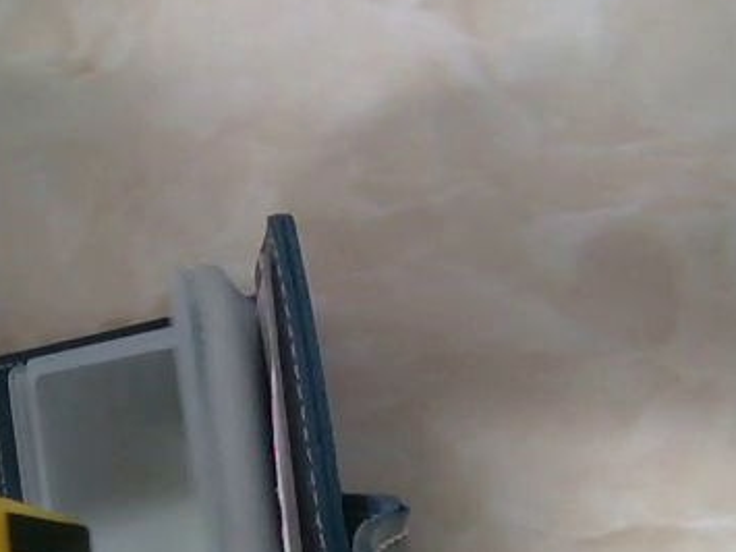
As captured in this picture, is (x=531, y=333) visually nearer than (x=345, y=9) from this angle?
Yes

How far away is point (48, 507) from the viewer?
0.648ft

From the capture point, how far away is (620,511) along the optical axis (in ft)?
0.525

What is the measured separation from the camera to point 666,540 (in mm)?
157

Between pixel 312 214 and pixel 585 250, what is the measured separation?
0.062m

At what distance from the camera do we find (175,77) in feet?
0.673

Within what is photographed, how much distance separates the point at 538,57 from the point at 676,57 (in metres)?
0.028

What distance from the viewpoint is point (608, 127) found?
0.550 ft

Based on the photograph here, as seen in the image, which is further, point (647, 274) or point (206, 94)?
point (206, 94)

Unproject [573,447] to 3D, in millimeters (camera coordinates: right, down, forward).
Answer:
(42, 35, 165)

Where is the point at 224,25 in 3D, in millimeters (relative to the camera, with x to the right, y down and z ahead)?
(-34, -60, 201)

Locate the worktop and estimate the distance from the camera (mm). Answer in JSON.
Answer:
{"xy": [647, 146], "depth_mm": 164}

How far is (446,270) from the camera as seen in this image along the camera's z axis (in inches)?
6.97

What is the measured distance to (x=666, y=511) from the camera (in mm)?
157

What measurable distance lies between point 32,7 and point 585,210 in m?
0.156

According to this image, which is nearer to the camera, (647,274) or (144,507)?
(647,274)

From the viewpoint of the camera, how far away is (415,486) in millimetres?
175

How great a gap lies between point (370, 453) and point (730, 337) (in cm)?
7.9
